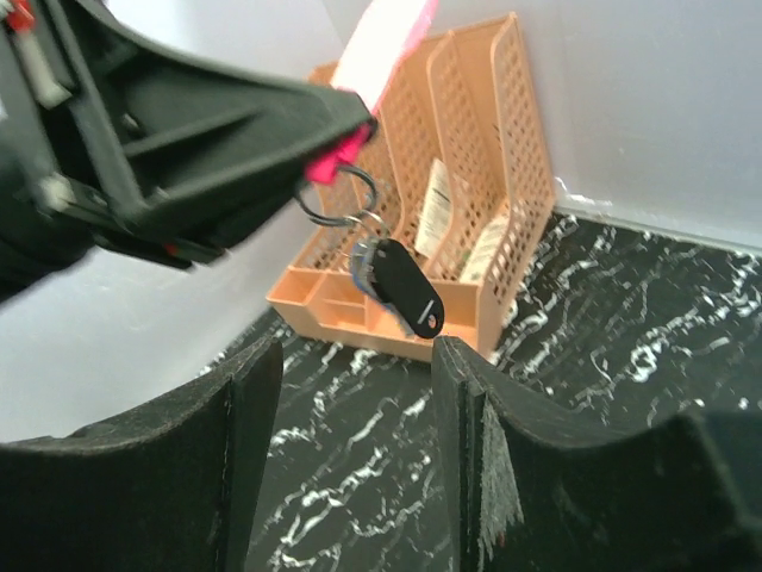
> how far the dark key from gripper fingers
Around 52 mm
